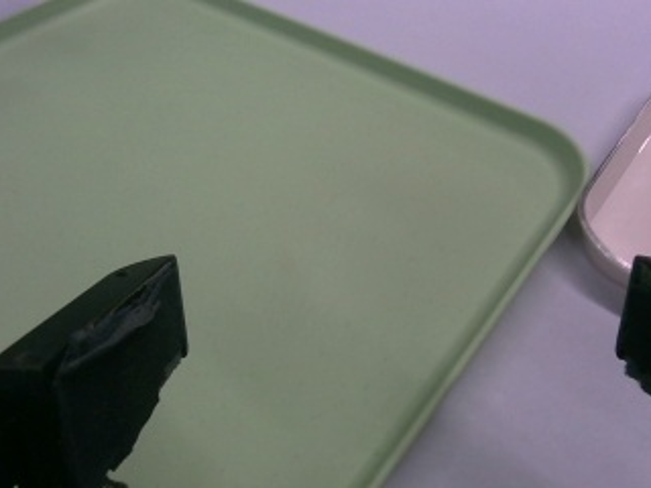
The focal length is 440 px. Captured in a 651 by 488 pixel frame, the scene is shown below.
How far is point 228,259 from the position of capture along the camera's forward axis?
0.637 feet

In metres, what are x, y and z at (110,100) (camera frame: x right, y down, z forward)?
(-0.128, -0.086, 0.275)

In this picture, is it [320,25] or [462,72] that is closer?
[462,72]

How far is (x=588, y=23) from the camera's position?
0.271 meters

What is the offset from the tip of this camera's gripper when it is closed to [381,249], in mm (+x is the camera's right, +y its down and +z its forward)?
(6, -4, 75)

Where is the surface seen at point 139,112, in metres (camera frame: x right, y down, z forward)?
(-0.107, -0.076, 0.264)

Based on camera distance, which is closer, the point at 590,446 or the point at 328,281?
the point at 590,446

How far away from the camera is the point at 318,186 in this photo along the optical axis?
0.212 metres

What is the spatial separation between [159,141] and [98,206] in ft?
0.158

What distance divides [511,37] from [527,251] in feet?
0.549

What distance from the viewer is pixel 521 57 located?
0.840ft

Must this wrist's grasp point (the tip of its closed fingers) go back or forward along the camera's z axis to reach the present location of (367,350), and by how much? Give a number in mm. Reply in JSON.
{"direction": "forward", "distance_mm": 50}

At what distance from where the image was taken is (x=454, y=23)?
0.934 ft

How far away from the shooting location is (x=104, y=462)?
67mm

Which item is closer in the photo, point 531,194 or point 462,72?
point 531,194

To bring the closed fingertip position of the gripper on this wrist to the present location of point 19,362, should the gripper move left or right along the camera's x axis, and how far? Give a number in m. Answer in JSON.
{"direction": "left", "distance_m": 0.056}

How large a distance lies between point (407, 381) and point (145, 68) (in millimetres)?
256

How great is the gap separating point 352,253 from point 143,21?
0.258 meters

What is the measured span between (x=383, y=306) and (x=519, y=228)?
69 mm

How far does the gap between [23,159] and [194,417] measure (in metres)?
0.185

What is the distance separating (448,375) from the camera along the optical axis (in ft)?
0.470

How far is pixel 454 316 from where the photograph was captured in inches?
6.46

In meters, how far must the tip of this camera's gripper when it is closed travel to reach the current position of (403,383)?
0.059

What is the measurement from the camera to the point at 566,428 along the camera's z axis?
139 mm

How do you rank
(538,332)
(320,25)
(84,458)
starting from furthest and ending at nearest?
(320,25) → (538,332) → (84,458)

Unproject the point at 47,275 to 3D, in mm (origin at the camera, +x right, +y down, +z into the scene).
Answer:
(-121, 14, 203)

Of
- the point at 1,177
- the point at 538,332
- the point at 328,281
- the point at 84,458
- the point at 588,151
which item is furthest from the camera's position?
the point at 1,177
